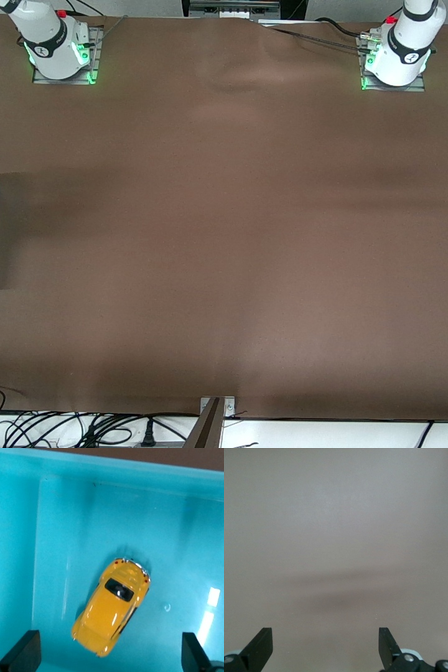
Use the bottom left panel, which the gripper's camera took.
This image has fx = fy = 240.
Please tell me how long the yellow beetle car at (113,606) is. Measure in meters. 0.097 meters
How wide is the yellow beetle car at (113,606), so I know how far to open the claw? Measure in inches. 1.6 inches
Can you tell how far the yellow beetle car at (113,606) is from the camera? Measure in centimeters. 21.5 centimeters
